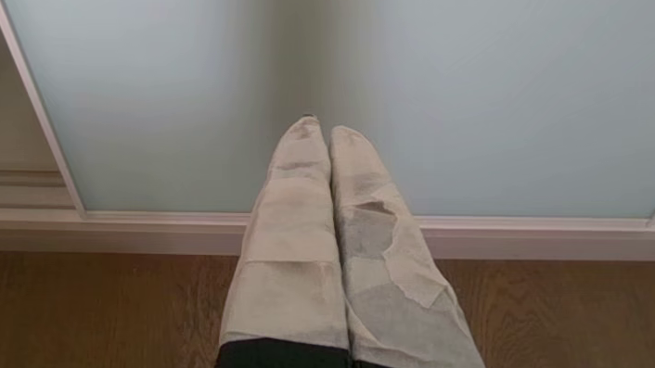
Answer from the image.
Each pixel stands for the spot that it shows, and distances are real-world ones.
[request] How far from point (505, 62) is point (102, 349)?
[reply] 62.9 centimeters
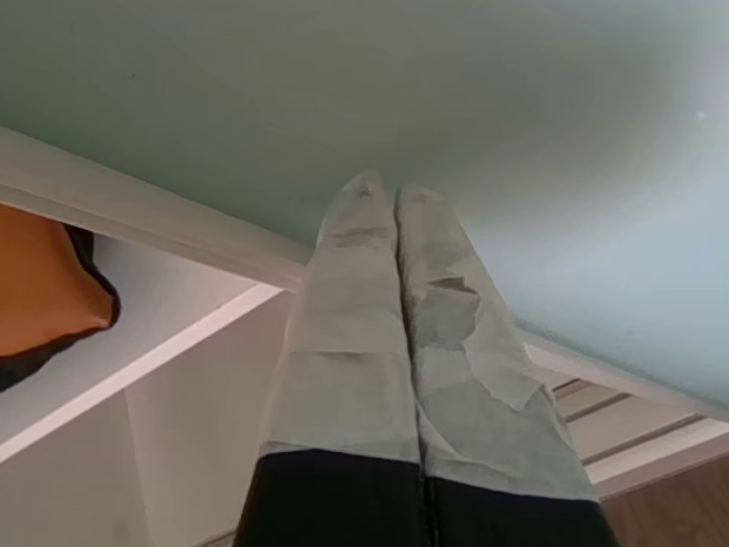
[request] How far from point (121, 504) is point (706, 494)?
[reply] 66.1 centimeters
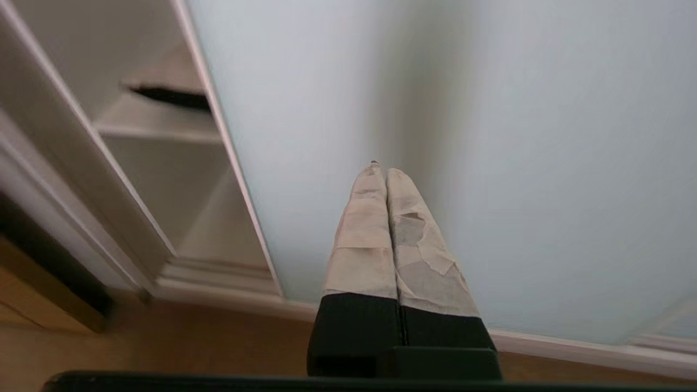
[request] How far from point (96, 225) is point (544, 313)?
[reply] 101.1 centimeters
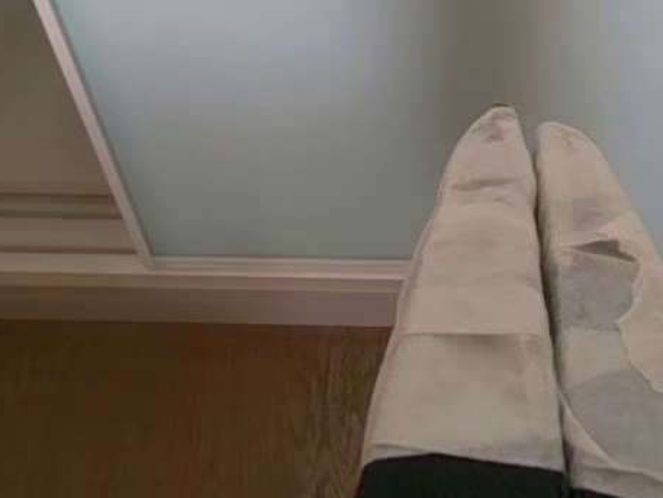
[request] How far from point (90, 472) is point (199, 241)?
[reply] 22.3 centimeters
